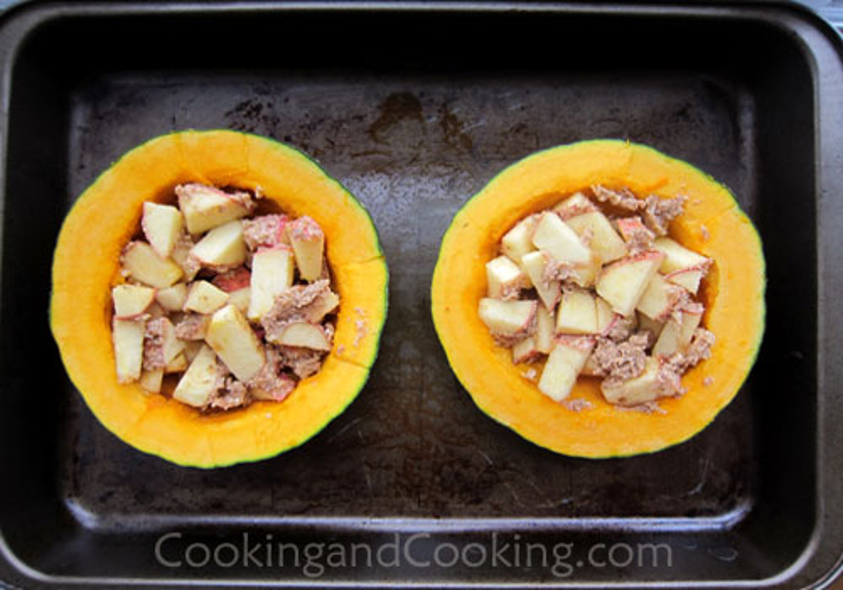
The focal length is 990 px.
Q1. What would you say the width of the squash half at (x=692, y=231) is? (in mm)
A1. Around 144 millimeters across.

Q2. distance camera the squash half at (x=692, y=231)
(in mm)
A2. It's roughly 434 millimeters from the lens.

